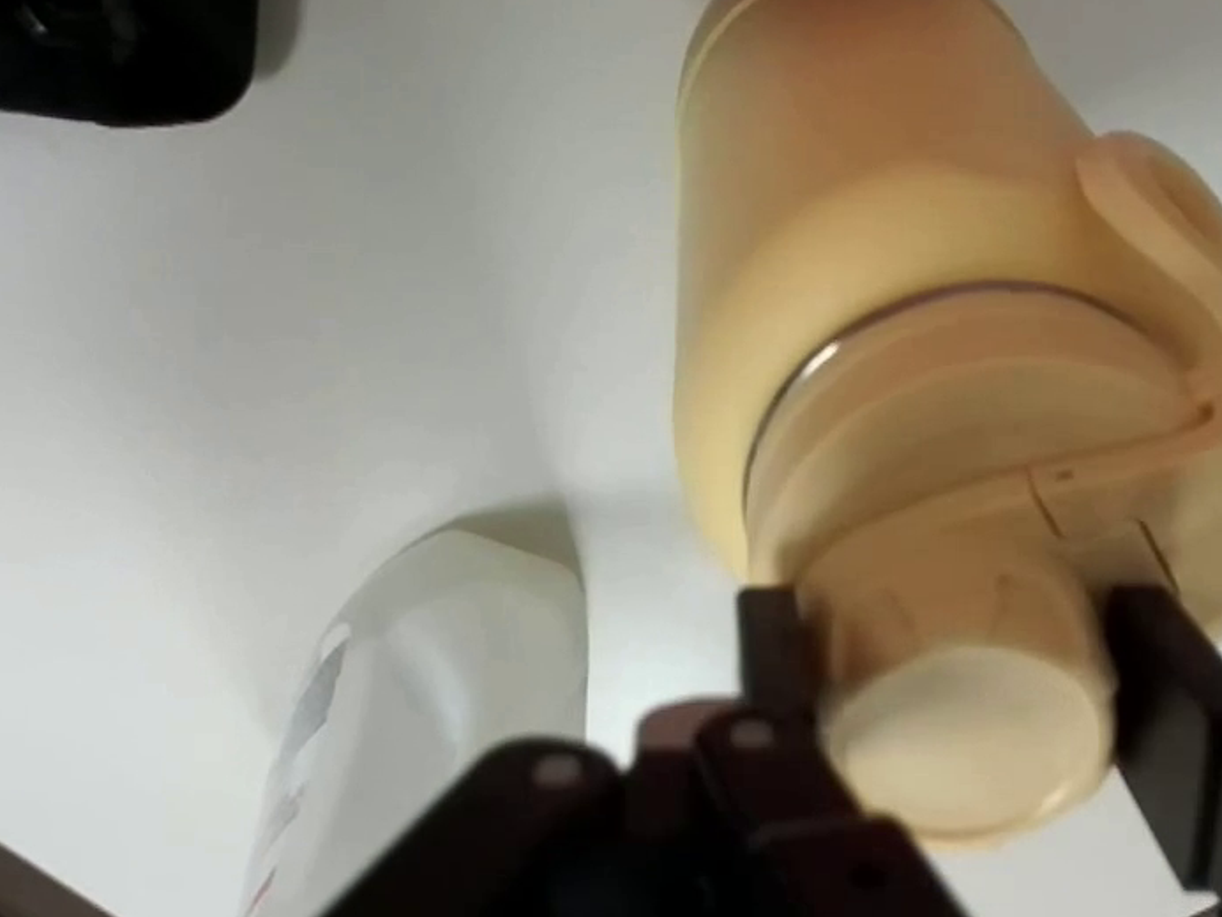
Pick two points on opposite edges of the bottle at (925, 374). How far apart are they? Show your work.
True size ~ 9.2 cm
Opposite edges: (691, 512), (1219, 203)
Apparent size = sqrt((1219 - 691)**2 + (512 - 203)**2) = 612 px
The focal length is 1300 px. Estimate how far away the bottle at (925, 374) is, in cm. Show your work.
Depth = focal length * true size / apparent size = 1300 * 9.2 / 612 = 19.5 cm
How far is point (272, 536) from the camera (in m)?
0.478
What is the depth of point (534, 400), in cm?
45.8
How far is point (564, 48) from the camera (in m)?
0.392
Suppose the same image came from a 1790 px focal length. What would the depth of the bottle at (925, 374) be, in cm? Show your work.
Depth = focal length * true size / apparent size = 1790 * 9.2 / 612 = 26.9 cm
